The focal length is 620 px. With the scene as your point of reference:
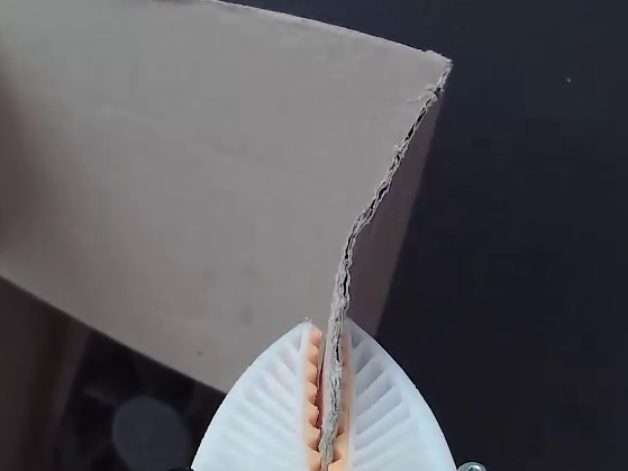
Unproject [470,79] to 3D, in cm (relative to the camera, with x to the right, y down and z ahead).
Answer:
(7.5, -7.6, 28.3)

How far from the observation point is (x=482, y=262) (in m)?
0.274

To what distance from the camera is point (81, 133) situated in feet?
0.602

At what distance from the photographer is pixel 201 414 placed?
0.264 meters

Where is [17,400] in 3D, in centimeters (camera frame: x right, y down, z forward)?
(-15.5, 8.6, 27.7)

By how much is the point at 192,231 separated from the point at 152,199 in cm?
1.6

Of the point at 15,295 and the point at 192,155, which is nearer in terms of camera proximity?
the point at 192,155

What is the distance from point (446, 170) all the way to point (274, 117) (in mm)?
142

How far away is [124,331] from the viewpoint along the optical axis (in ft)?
0.660

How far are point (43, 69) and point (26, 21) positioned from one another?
0.065 feet

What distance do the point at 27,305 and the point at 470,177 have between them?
0.223 metres

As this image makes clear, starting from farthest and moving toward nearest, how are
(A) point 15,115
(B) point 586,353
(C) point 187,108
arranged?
(B) point 586,353 > (A) point 15,115 > (C) point 187,108

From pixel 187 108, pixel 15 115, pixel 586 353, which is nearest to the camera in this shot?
pixel 187 108

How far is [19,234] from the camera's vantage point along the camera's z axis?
20.9 cm

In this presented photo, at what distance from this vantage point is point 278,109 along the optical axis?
158 millimetres

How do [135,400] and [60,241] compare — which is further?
[135,400]

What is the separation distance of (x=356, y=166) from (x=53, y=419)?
23.4 centimetres

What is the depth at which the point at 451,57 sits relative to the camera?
0.939ft

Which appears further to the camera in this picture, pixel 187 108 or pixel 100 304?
pixel 100 304

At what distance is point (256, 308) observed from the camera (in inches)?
7.07

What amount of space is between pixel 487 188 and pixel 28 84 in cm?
20.2

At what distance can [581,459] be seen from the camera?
254 mm

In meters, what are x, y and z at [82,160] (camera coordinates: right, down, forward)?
(-0.075, -0.024, 0.187)
